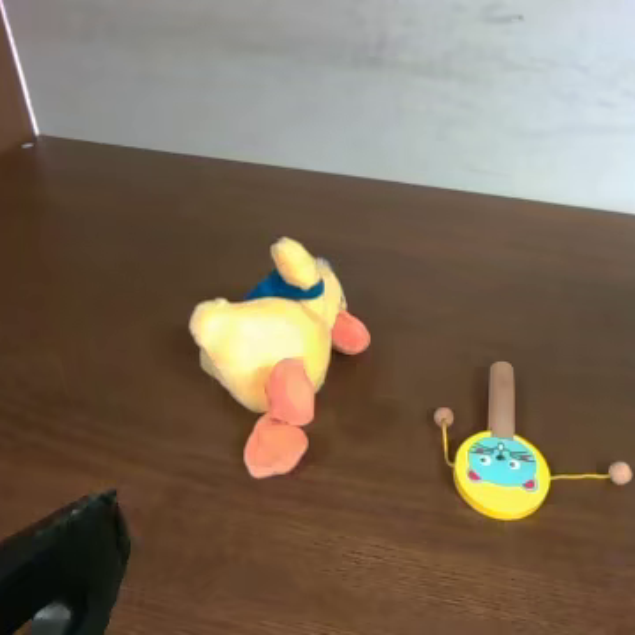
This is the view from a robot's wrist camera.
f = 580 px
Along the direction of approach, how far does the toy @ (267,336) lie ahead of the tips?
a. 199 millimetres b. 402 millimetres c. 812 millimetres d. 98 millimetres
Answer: a
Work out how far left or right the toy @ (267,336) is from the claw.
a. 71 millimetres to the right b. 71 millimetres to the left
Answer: b
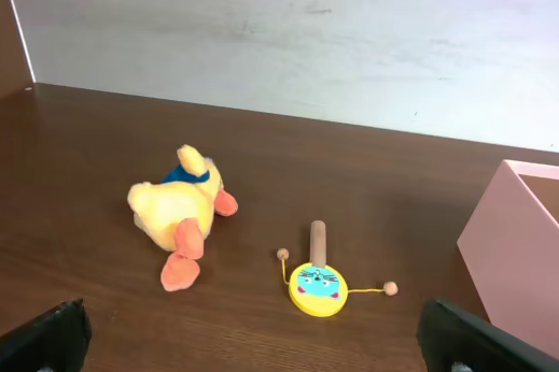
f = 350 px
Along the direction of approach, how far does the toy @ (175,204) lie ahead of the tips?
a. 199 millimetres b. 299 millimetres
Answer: a
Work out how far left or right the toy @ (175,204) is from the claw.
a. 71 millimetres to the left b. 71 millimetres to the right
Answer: a
